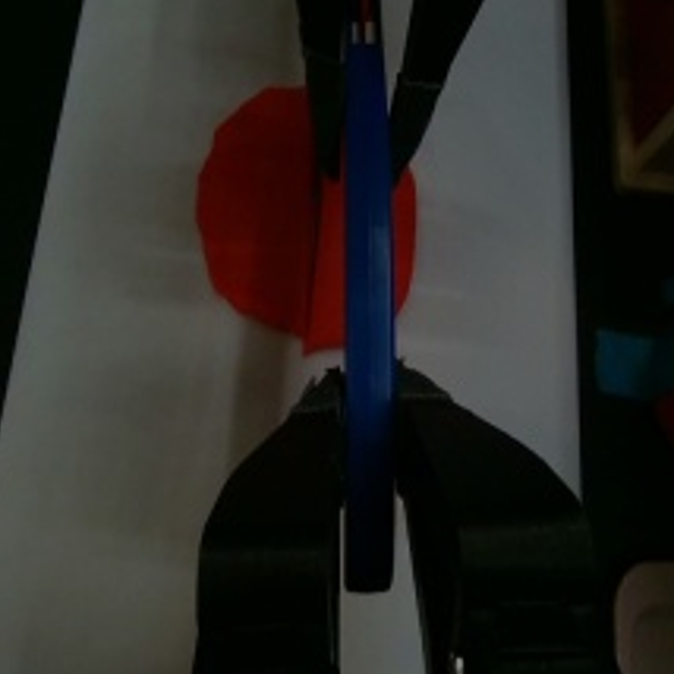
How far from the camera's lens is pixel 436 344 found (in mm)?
248

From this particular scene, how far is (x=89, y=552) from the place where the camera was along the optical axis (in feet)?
0.73

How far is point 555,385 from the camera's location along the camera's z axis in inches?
9.78

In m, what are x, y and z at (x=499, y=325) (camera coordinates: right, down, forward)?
(0.083, -0.004, 0.252)

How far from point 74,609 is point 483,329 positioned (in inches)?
8.44

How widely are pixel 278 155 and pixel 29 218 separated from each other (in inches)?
5.12

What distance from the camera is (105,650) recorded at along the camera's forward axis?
0.22m

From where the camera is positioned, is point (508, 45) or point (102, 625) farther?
point (508, 45)

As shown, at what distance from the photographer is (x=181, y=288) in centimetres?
24.7

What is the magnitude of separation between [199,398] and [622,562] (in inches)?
8.34

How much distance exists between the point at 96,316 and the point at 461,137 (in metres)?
0.20

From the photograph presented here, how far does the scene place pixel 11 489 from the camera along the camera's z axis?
0.23 m

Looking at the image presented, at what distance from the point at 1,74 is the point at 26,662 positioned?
226 mm

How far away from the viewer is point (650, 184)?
269 mm

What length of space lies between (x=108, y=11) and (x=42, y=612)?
236 mm

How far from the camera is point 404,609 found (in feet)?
0.73

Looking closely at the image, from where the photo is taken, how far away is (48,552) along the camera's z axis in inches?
8.78

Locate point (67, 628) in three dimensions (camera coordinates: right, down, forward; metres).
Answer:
(-0.118, 0.096, 0.218)

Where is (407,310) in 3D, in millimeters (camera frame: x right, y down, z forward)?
(36, -10, 251)
